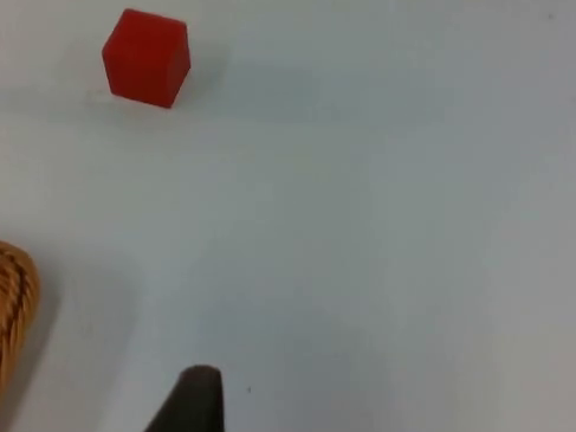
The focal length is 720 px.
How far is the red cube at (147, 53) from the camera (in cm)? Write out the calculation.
Actual size ≈ 6.6 cm
Edge pixels: (136, 100), (157, 15)
Size in pixels = √((157 − 136)² + (100 − 15)²) = 88 px
Depth = focal length × actual size / size in pixels = 720 × 6.6 / 88 = 54.0 cm
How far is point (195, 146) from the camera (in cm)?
54.5
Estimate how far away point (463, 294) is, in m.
0.480
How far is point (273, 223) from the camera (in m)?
0.509
